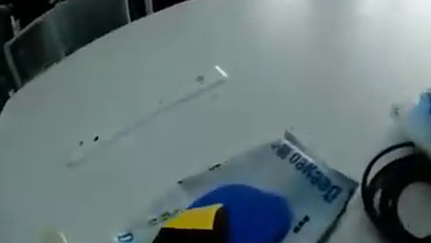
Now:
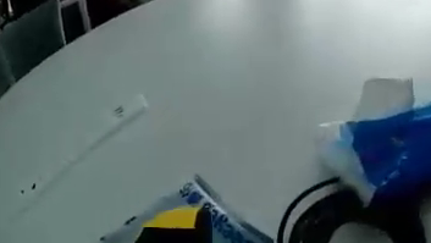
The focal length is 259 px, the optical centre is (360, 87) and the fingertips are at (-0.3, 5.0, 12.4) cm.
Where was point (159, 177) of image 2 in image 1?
[243, 132]
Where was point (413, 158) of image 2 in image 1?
out of view
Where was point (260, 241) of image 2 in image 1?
[346, 185]
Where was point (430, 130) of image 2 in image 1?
out of view
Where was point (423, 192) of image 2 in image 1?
out of view
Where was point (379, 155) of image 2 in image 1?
out of view
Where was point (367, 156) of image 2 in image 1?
out of view
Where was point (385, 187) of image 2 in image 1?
out of view
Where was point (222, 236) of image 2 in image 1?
[310, 182]
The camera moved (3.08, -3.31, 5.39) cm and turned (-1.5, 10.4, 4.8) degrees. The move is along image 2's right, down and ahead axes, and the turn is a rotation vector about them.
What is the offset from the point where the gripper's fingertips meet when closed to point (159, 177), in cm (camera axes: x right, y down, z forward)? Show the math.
Match in image 1: (243, 132)
Lens distortion: too large to triangulate
Depth by eye ≈ 20.4 cm
Right of the camera ≈ -21.7 cm
Down from the camera ≈ 9.7 cm
From the fingertips = (right, down, depth) - fingertips = (-21.7, 9.7, 20.4) - (-0.3, 5.0, 12.4) = (-21.4, 4.7, 8.0) cm
Is that point where the fingertips would close? no
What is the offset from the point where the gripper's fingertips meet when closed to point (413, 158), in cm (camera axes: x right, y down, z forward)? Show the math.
Match in image 1: out of view, so can't triangulate
Depth by eye ≈ 20.2 cm
Right of the camera ≈ 4.3 cm
Down from the camera ≈ 5.7 cm
From the fingertips = (right, down, depth) - fingertips = (4.3, 5.7, 20.2) - (-0.3, 5.0, 12.4) = (4.6, 0.7, 7.8) cm
Is that point where the fingertips would close? no
